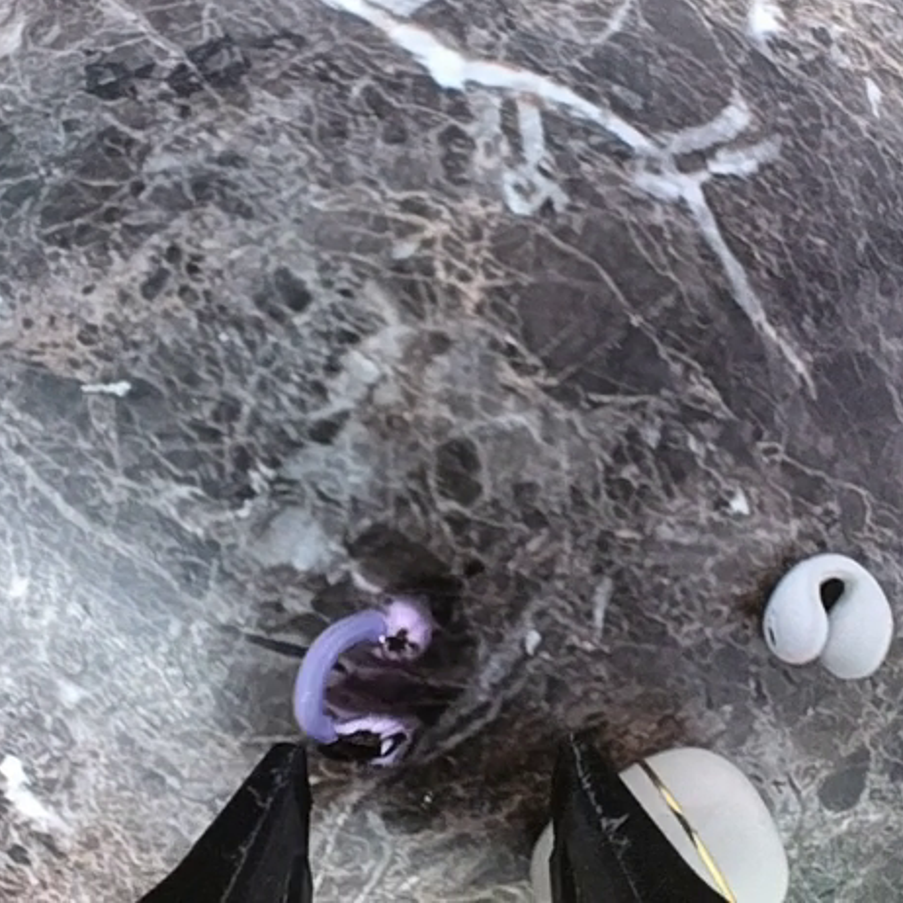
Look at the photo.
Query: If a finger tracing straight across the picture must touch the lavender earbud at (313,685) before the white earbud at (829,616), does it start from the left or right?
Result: left
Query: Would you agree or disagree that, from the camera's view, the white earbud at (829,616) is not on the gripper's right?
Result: disagree
